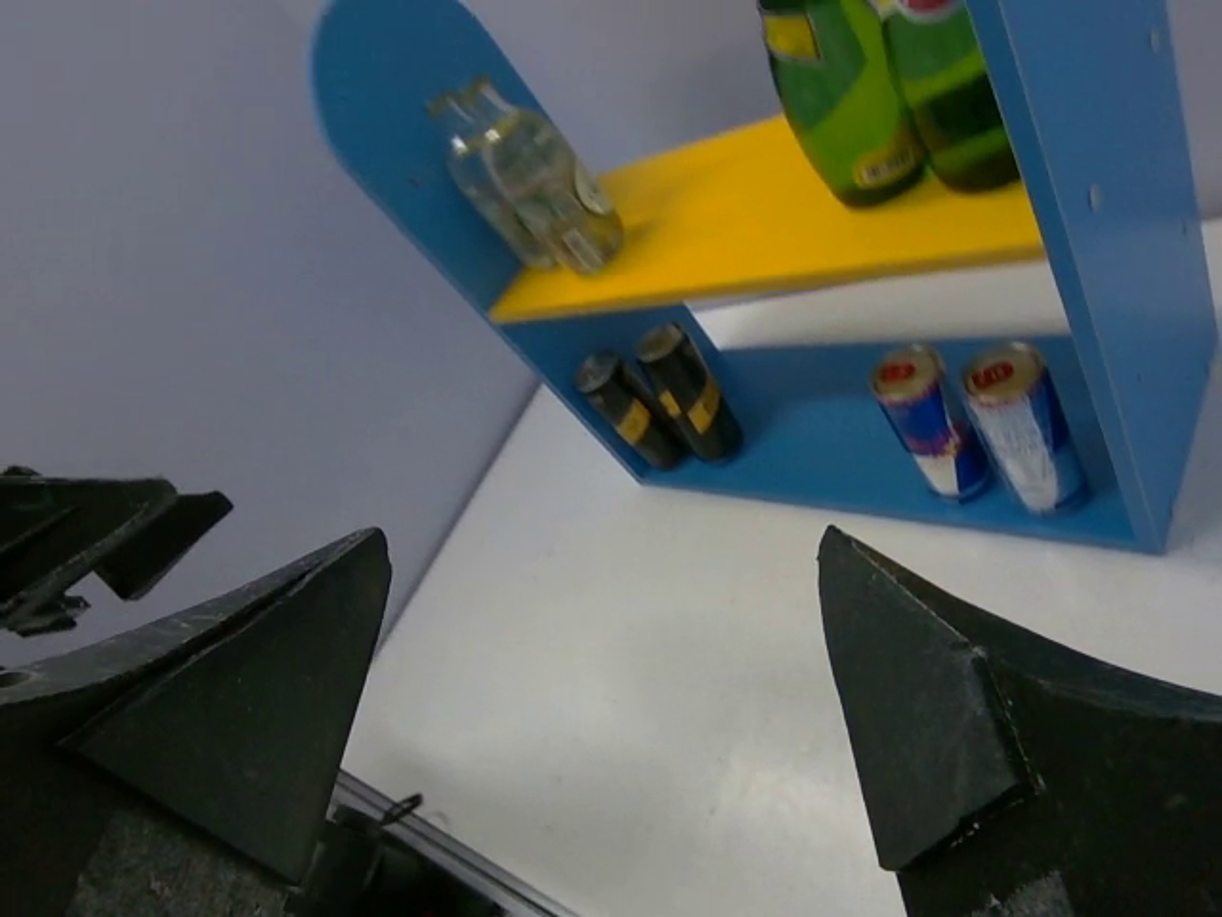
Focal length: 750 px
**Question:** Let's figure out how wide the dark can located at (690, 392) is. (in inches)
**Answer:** 2 inches.

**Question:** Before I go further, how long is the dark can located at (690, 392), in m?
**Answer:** 0.15 meters.

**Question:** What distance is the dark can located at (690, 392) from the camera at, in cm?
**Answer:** 73 centimeters.

